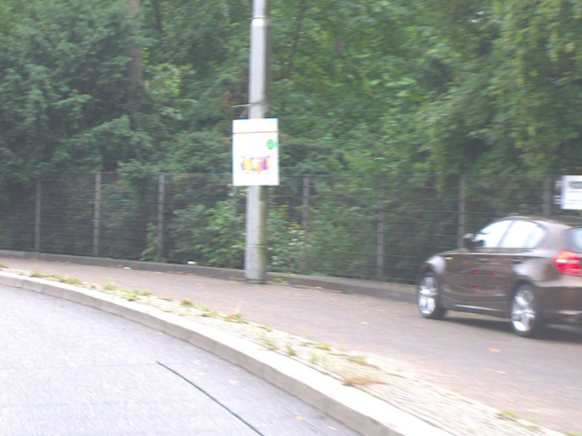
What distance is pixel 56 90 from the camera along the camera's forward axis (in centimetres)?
4018

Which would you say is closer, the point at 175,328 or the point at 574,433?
the point at 574,433

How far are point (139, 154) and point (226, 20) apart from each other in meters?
8.54

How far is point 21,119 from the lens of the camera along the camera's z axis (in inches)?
1664

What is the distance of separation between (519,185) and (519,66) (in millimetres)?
2088

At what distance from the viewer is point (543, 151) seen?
29.1 metres

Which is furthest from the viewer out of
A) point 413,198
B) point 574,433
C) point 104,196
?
point 104,196

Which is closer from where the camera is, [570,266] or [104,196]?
[570,266]

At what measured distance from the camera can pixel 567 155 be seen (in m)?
27.2

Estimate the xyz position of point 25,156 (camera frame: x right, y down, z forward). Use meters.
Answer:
(-6.12, -1.41, 41.61)

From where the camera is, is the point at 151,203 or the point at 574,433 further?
the point at 151,203

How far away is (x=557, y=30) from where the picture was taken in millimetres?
26799

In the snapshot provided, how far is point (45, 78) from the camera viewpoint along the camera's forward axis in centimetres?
4140

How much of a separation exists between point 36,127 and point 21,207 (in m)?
3.39

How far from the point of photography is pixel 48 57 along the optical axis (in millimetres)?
42080

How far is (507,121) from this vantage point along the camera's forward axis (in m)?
32.2

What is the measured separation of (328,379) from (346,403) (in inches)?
59.6

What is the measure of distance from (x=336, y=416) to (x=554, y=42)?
1597 cm

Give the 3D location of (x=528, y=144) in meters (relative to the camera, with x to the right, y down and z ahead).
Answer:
(3.81, -1.17, 29.16)

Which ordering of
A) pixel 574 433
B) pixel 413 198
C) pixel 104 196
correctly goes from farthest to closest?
1. pixel 104 196
2. pixel 413 198
3. pixel 574 433

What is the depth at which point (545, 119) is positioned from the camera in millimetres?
26941

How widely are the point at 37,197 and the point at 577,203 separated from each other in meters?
20.1

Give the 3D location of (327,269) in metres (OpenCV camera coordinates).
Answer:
(0.69, 0.98, 34.38)
